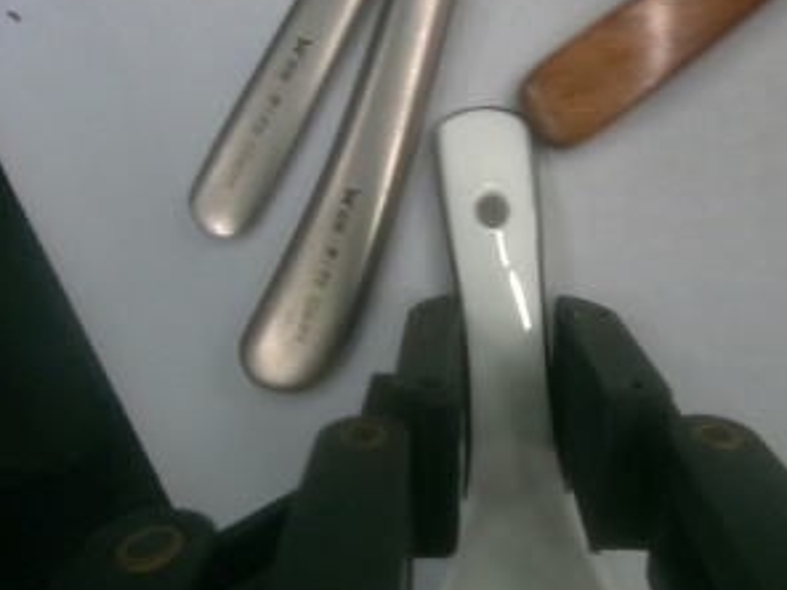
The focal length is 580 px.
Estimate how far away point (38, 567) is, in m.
0.113
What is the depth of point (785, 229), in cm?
11.0
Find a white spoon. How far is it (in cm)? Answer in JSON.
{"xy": [498, 251], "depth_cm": 8.6}
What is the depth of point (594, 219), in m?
0.110
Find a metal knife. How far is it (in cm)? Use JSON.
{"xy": [352, 211], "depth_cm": 10.2}
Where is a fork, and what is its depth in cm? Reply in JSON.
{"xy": [280, 104], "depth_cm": 10.3}
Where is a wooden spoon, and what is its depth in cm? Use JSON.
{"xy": [636, 51], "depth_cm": 10.1}
